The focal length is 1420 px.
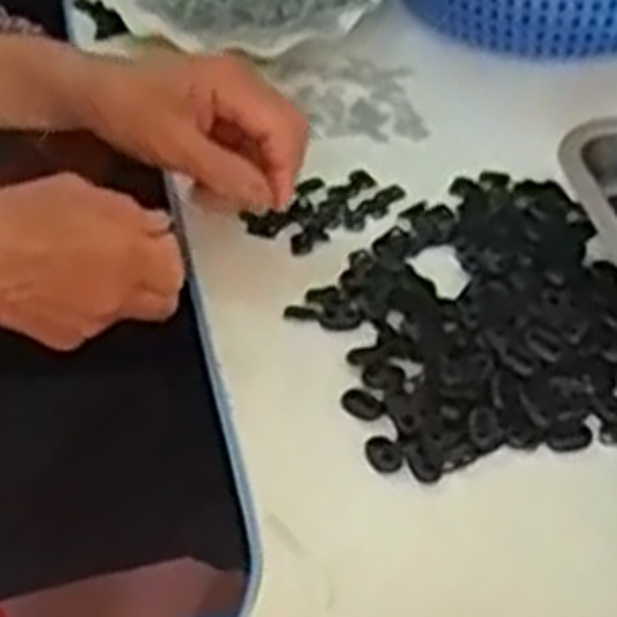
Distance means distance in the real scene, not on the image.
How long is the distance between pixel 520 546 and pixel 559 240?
0.207m

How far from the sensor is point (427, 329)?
722 millimetres

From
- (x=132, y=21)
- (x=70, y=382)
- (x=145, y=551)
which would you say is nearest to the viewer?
(x=70, y=382)

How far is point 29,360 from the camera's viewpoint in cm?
74.0

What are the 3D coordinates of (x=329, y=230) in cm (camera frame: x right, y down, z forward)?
(1.2, -4.3, 80.0)

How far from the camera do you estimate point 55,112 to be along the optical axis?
0.800 meters

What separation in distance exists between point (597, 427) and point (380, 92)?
0.314 meters

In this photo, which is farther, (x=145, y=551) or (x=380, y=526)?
(x=145, y=551)

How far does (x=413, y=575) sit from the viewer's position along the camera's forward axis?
635 mm

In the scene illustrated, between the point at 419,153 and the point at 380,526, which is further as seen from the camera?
the point at 419,153

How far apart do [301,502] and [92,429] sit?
18.0cm

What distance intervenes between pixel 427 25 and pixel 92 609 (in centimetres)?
64.2

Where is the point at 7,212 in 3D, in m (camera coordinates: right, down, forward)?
(-0.146, -0.047, 0.682)

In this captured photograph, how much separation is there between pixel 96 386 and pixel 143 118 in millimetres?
148

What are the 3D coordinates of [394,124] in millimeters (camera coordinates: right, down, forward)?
(52, -112, 883)

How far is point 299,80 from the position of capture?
0.916 meters

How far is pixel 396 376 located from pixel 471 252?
0.109 m

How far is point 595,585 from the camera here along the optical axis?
0.620 meters

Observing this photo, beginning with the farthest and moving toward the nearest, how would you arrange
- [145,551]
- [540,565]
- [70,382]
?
[145,551], [70,382], [540,565]

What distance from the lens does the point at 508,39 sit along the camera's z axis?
2.994 ft

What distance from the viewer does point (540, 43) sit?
90.9 cm

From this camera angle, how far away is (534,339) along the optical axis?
70.1 cm
